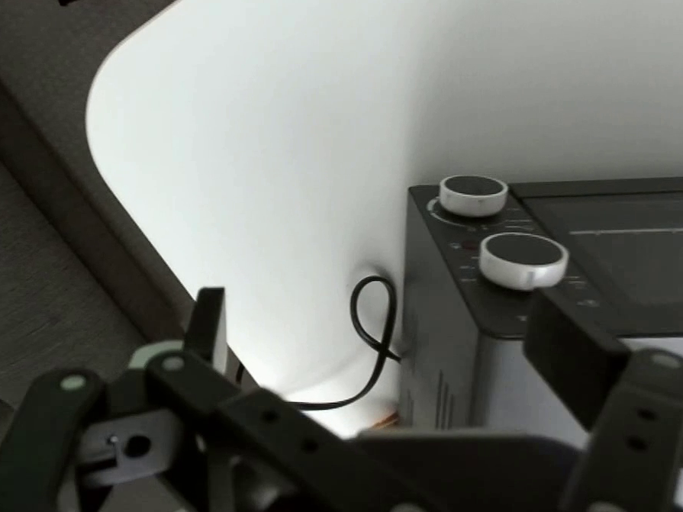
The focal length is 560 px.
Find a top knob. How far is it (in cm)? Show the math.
Location: (471, 194)
Edge pixels: (439, 196), (506, 196)
Size in pixels = 506 - 439 = 67 px
Physical size ≈ 4.1 cm
Distance = focal length × physical size / size in pixels = 560 × 4.1 / 67 = 34.3 cm
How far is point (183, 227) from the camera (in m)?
0.465
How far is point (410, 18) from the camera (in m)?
0.397
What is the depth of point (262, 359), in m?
0.512
